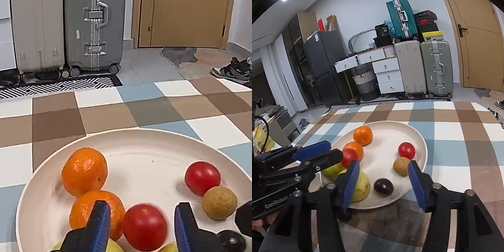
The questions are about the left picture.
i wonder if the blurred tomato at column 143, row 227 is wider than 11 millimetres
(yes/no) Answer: yes
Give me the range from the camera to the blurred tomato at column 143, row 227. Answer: around 143 millimetres
